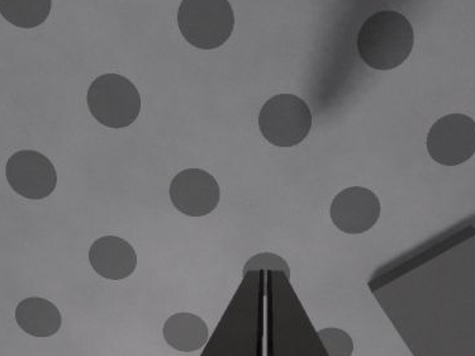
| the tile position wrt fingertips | 89 millimeters to the right, 37 millimeters down, 43 millimeters forward |
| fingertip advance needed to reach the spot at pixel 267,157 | 53 millimeters |
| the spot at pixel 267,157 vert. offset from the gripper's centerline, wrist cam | 32 millimeters up |
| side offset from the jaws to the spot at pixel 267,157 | 1 millimeter to the right |
